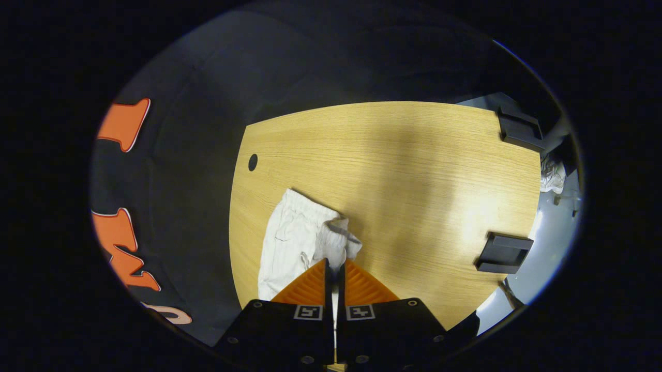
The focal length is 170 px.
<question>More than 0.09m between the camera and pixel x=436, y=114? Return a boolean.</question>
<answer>true</answer>
